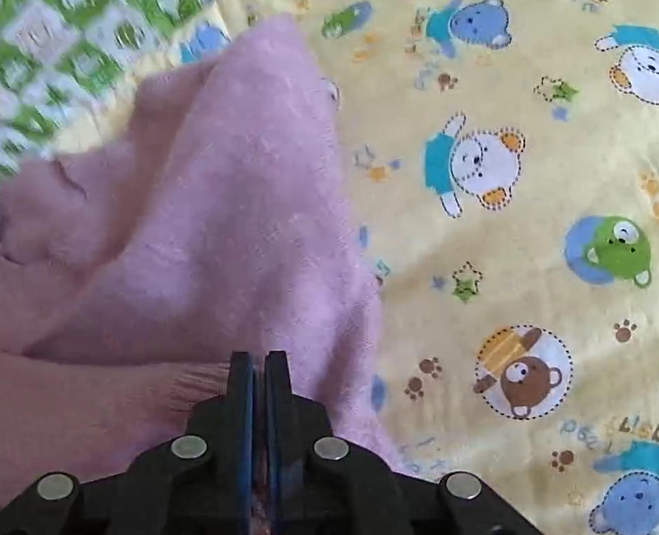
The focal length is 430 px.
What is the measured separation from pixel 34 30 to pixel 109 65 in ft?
0.217

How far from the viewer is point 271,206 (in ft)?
0.466

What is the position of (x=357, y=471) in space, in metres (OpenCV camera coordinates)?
(0.006, 0.037, 0.073)

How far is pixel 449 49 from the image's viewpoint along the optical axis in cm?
14.4

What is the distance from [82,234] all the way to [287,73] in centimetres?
16.9

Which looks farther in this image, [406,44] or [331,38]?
[331,38]

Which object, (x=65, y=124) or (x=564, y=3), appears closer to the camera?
(x=564, y=3)

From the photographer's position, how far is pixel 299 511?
0.067m

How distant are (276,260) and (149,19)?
21.7cm

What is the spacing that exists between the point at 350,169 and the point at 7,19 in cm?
25.5

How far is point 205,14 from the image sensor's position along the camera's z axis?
23.3 cm

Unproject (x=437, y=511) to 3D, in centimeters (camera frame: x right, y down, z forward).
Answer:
(2.1, 4.4, 6.8)

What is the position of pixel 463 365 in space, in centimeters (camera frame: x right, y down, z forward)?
(4.5, 3.2, 13.6)

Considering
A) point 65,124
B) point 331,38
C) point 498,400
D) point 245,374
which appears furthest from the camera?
point 65,124

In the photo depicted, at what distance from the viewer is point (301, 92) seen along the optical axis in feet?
0.476

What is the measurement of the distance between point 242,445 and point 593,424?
105 millimetres

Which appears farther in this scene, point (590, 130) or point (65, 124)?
point (65, 124)

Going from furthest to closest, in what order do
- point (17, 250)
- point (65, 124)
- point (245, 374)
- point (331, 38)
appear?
point (65, 124) → point (17, 250) → point (331, 38) → point (245, 374)

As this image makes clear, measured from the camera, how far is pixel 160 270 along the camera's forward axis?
155 mm

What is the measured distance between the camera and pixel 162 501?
6.0 cm

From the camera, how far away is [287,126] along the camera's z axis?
5.57 inches

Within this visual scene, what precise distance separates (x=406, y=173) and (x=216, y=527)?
4.92 inches

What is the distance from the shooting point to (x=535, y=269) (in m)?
0.127
